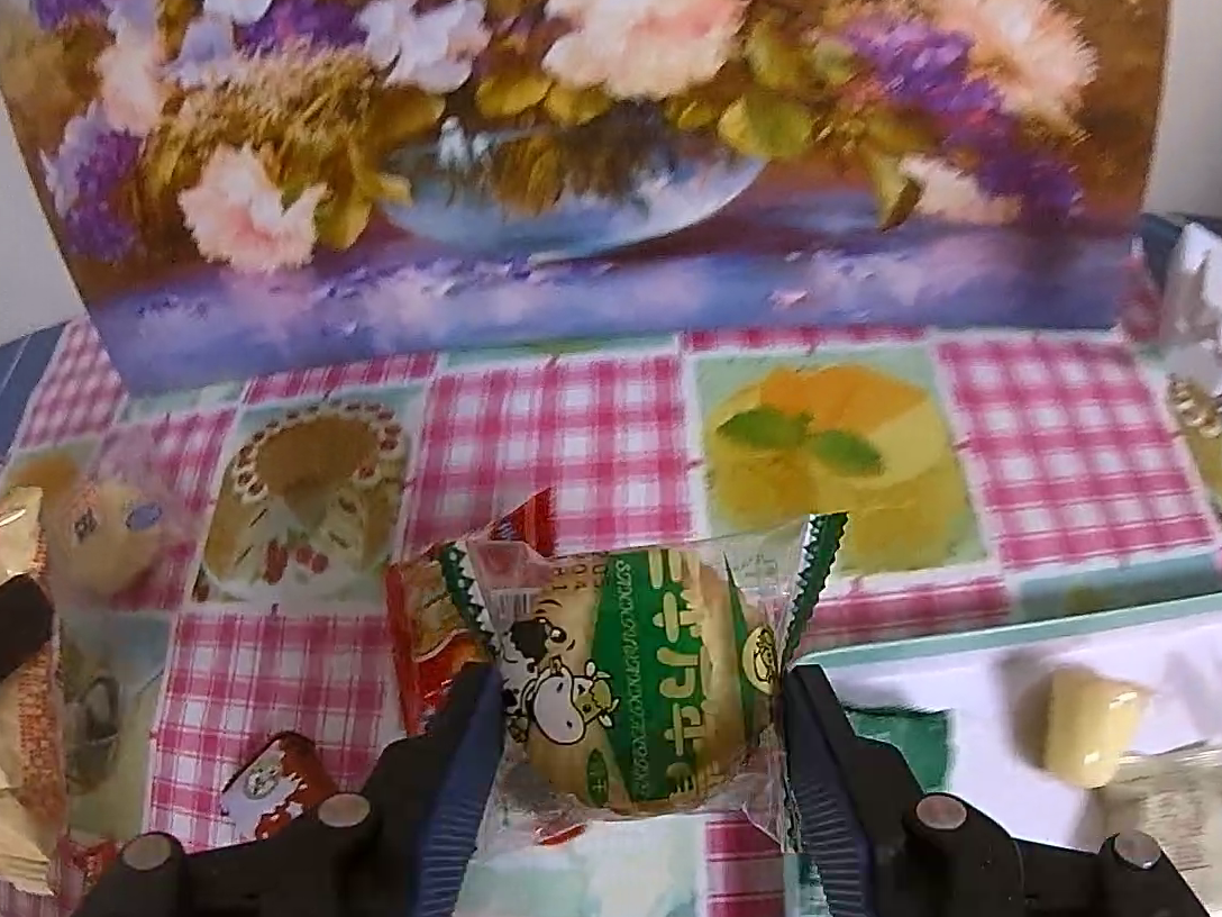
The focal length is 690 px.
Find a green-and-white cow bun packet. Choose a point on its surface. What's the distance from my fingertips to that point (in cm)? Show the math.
Where the fingertips would meet: at (638, 685), depth ≈ 12.9 cm
Green-and-white cow bun packet: at (643, 665), depth ≈ 11.5 cm
Forward = object depth - fingertip depth = 11.5 - 12.9 = -1.4 cm
Right of the fingertips ≈ 0.1 cm
Down from the fingertips ≈ -0.7 cm
Distance = √(forward² + right² + down²) = √((-1.4)² + 0.1² + (-0.7)²) = 1.6 cm
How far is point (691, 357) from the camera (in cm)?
32.1
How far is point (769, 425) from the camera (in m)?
0.297
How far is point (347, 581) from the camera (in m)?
0.281
